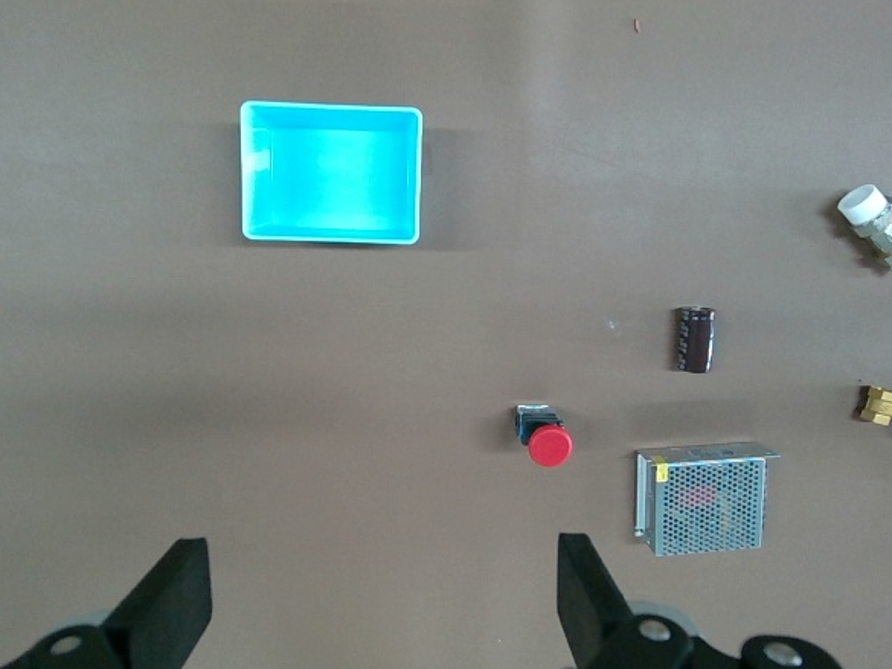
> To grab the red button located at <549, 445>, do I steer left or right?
Right
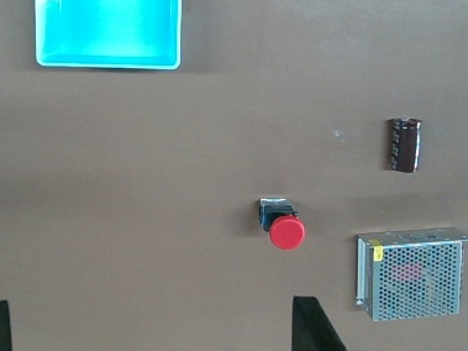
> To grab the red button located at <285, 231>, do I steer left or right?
Right
